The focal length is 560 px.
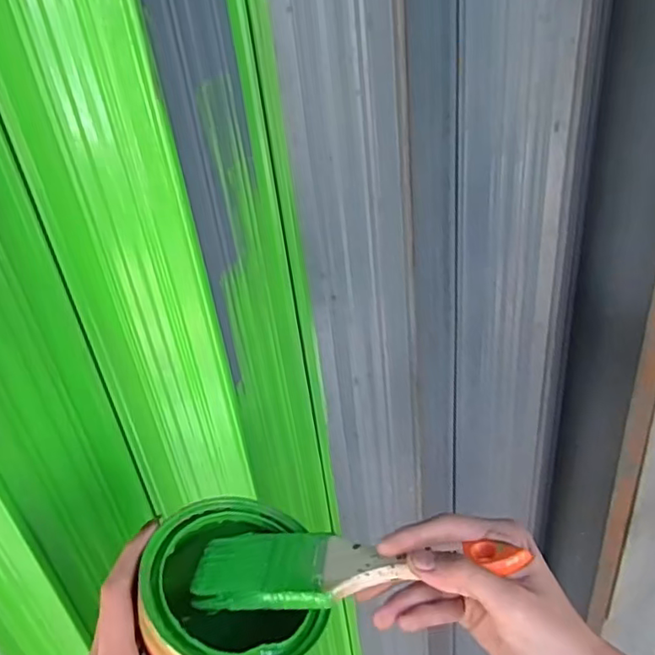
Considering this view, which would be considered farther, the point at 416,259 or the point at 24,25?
the point at 416,259

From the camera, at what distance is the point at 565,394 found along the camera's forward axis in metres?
0.784

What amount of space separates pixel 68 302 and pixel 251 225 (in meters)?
0.154

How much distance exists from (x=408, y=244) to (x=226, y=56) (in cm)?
20.6

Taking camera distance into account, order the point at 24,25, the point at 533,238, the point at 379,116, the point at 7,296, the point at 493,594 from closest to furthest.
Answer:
the point at 493,594
the point at 24,25
the point at 7,296
the point at 379,116
the point at 533,238

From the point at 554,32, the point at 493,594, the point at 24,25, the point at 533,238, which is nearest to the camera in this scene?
the point at 493,594

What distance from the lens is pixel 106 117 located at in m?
0.364

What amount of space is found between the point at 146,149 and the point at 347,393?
31.3 cm

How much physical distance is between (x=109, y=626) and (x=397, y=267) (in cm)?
34.3

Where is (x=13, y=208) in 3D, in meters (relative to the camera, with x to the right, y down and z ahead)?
(-0.216, -0.082, 0.386)

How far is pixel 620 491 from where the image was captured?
2.403ft

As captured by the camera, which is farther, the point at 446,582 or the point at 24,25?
the point at 24,25

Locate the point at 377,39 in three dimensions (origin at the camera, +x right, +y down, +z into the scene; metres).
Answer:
(0.037, -0.210, 0.410)

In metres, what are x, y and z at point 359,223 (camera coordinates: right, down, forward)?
(0.028, -0.090, 0.486)

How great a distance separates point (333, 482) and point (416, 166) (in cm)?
36.9

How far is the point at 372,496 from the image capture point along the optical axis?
2.117 ft

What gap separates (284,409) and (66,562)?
8.90 inches

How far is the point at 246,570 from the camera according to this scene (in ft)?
1.070

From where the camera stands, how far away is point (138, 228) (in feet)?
1.317

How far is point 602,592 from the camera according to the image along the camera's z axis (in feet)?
2.672

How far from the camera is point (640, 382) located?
0.648 meters

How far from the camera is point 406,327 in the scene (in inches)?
20.91

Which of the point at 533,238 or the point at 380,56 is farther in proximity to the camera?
the point at 533,238
